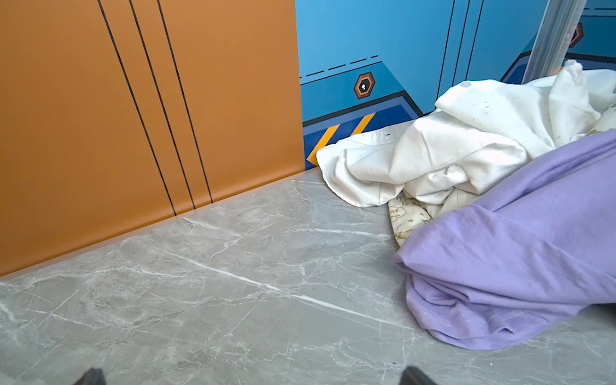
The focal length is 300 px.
Seen from the camera, the spot at pixel x=423, y=340 lies at a depth of 31.7 cm.
In the comparison between the cloth located at x=555, y=237 and the spot at pixel x=197, y=73, the closer to the camera is the cloth located at x=555, y=237.
The spot at pixel x=378, y=283 and the cloth located at x=555, y=237 sit about 16.5 cm from each other.
Of the spot at pixel x=378, y=283 and the spot at pixel x=300, y=329, the one in front from the camera's view is the spot at pixel x=300, y=329.
Of the spot at pixel x=476, y=113 and the spot at pixel x=222, y=319, the one with the larger depth is the spot at pixel x=476, y=113.
The camera's distance to the spot at pixel x=192, y=232 comes out to 46.1 cm.
The 3D distance between the spot at pixel x=222, y=319 and the spot at pixel x=192, y=232 comes to 17.4 cm.
